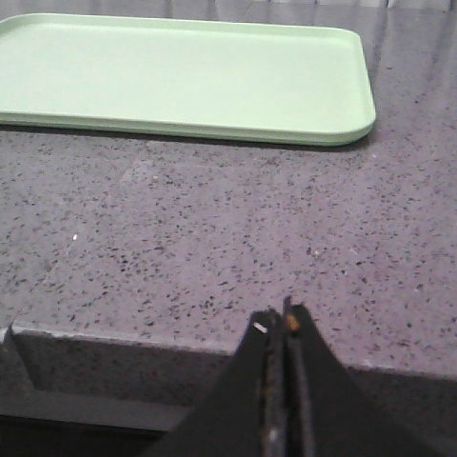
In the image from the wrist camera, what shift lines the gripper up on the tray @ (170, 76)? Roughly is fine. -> Slide 0.09 m left and 0.04 m up.
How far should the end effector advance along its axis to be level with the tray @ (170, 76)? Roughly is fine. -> 0.32 m more.
